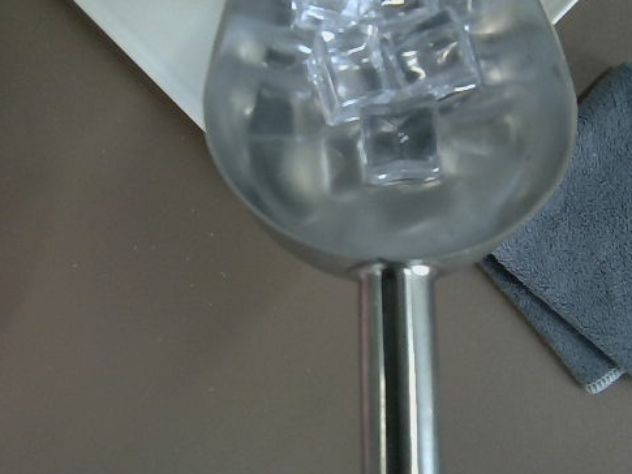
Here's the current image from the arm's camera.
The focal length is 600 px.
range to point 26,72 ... 34.2 cm
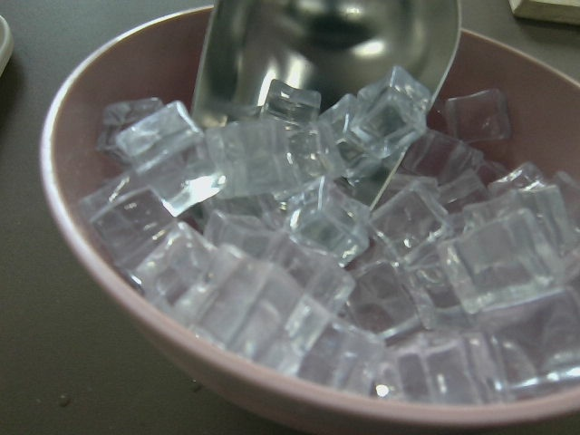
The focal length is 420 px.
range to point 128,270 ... 13.6 cm
